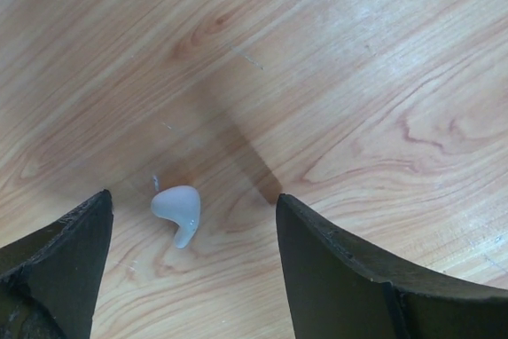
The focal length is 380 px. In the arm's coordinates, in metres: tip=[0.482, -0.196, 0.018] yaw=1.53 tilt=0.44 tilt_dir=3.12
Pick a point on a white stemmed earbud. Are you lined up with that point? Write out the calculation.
White stemmed earbud: at (175, 203)
Spot straight below the gripper: (193, 201)
Gap right in the image ≈ -0.006 m
Gap up in the image ≈ 0.001 m
Image right, in the arm's axes = (cos(yaw), sin(yaw)) = (cos(1.53), sin(1.53)) = (0.041, 0.999)
Image up, in the arm's axes = (-sin(yaw), cos(yaw)) = (-0.999, 0.041)
Move = gap right × image right + gap up × image up = -0.006 × (0.041, 0.999) + 0.001 × (-0.999, 0.041) = (-0.001, -0.006) m
Goal = tip + move = (0.482, -0.196) + (-0.001, -0.006) = (0.481, -0.202) m
Distance to move = √((-0.001)² + (-0.006)²) = 0.006 m
Lined up (within 0.02 m)? 0.006 < 0.02, so yes
